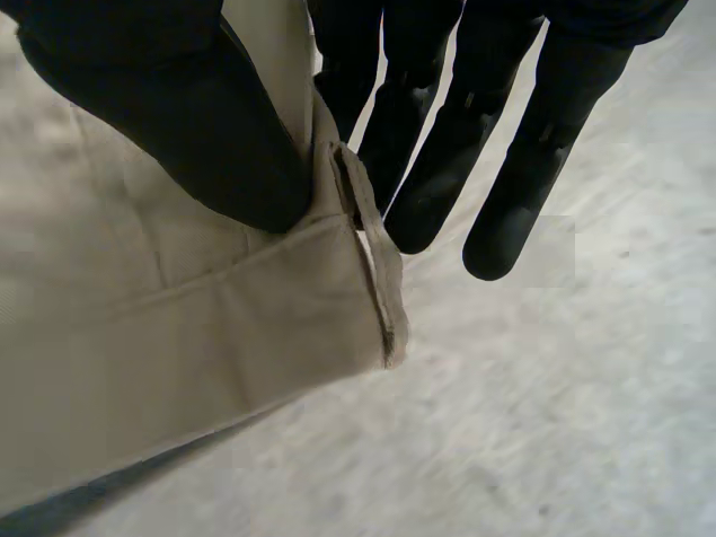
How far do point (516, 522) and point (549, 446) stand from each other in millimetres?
102

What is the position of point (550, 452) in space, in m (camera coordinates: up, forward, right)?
(-0.236, 0.568, 0.247)

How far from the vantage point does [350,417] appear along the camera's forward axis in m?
0.617

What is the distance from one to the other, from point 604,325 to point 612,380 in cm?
7.9

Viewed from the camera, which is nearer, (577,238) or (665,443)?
(665,443)

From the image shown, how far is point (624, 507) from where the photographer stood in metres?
0.532

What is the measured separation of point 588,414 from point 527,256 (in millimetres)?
243

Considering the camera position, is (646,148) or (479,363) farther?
(646,148)

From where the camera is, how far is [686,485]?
535mm

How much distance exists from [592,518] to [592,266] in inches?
13.52

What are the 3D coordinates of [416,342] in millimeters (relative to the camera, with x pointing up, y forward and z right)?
(-108, 655, 86)

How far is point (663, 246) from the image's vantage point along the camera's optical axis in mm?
676

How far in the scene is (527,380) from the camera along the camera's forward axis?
61.2cm

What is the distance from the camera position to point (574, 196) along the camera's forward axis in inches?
28.88

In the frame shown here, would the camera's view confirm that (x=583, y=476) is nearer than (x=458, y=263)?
Yes

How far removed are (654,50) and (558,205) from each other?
42.3 centimetres

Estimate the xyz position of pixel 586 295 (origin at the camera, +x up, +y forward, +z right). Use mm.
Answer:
(-39, 656, 338)

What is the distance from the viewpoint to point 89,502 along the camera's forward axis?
606 millimetres

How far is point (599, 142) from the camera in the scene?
2.548ft

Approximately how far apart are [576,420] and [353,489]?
0.305 m

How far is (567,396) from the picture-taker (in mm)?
596
